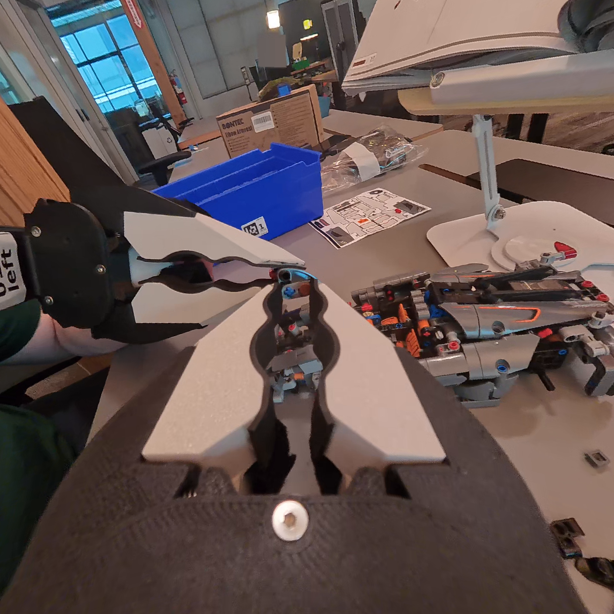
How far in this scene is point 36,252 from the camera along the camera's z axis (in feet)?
0.55

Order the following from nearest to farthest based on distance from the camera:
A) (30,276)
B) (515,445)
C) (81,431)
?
(30,276), (515,445), (81,431)

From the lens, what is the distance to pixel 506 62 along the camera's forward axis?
235mm

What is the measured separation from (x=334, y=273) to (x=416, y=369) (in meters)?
0.32

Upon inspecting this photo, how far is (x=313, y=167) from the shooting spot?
1.570 ft

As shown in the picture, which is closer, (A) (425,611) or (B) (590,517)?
(A) (425,611)

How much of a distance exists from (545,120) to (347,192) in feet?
7.25

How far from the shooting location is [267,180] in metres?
0.46

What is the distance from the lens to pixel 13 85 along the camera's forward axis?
301.6 cm

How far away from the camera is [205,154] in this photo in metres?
1.35

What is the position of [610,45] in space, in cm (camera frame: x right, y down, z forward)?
(18.1, -15.6, 19.0)

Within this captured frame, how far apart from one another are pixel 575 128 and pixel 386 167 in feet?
9.07

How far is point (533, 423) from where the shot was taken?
210 millimetres

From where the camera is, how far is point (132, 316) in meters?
0.17

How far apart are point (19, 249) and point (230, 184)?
51.4cm

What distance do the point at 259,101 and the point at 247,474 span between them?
3.225 ft

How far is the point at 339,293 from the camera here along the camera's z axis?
14.47 inches

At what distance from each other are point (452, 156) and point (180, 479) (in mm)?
713

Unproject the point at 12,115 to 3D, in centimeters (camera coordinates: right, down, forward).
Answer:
(-56.3, -36.6, 55.4)

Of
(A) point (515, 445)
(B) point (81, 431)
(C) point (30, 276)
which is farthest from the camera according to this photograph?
(B) point (81, 431)

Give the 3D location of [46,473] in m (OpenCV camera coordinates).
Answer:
(-0.242, 0.154, 0.261)

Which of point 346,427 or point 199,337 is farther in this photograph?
point 199,337

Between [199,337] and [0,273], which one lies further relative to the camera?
[199,337]
